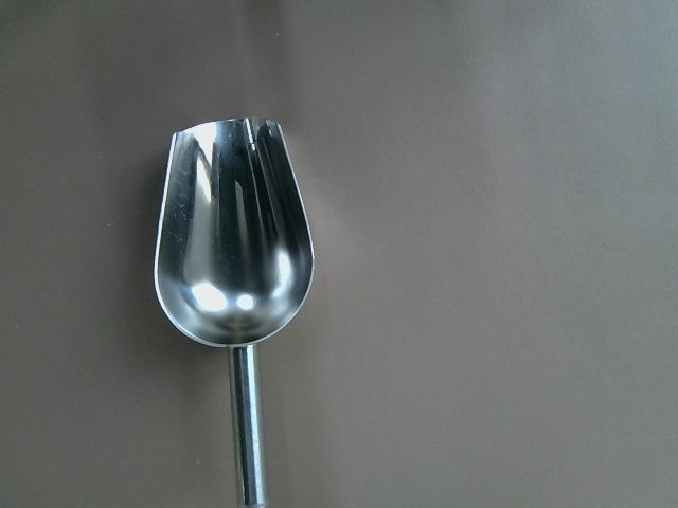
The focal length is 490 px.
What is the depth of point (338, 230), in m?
0.33
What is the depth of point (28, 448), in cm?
34.7
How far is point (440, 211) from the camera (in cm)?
31.9
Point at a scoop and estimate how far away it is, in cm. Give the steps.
Position in the image: (234, 249)
Edges: (160, 303), (292, 317)
Size in the image = √((292 - 160)² + (317 - 303)²) = 133 px
True size ≈ 7.9 cm
Depth = focal length · true size / size in the image = 490 · 7.9 / 133 = 29.1 cm
